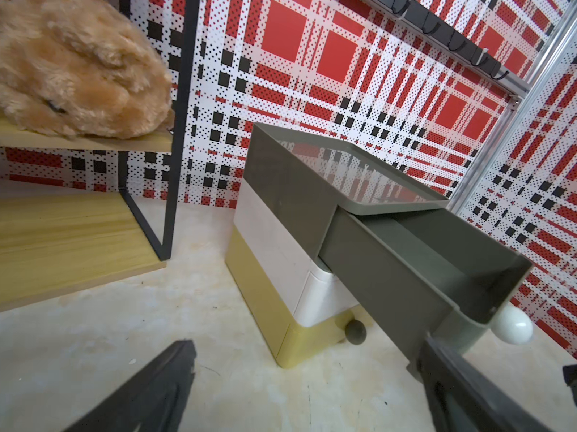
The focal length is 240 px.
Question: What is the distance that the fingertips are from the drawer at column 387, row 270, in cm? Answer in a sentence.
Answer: The straight-line distance between the gripper tips and the drawer at column 387, row 270 is 10.4 centimetres.

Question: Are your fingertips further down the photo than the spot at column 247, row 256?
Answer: Yes.

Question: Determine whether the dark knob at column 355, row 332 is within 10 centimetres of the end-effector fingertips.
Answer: no

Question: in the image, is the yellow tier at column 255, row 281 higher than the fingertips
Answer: Yes.

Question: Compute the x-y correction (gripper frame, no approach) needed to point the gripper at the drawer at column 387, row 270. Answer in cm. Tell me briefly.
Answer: Move the gripper 6.0 centimetres right and 2.8 centimetres down.

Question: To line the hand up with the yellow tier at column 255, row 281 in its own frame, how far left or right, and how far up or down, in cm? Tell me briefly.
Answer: Shift 6.7 centimetres left and 13.4 centimetres down.

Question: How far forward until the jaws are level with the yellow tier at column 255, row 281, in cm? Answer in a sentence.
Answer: The along-axis distance from the fingertips to the yellow tier at column 255, row 281 works out to 19.0 centimetres.

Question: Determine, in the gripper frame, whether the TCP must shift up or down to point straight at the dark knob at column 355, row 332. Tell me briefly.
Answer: Move down.

